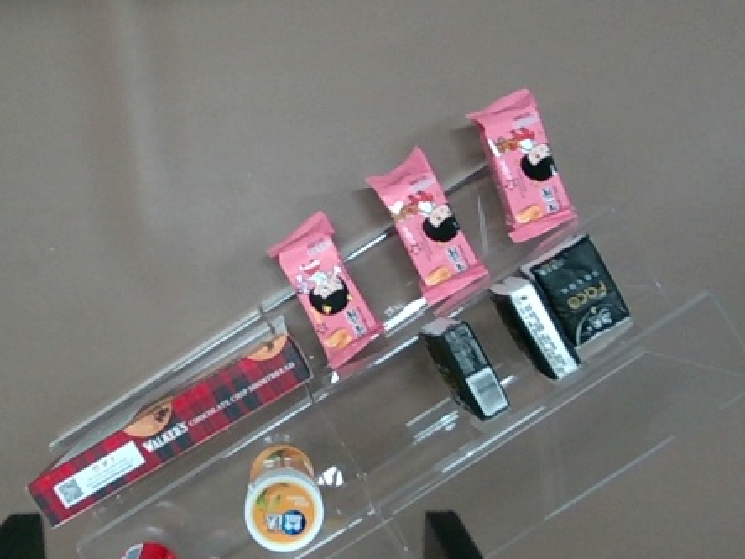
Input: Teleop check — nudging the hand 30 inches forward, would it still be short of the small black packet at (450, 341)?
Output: No
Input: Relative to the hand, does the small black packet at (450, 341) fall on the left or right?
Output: right
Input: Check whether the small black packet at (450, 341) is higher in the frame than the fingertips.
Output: Yes
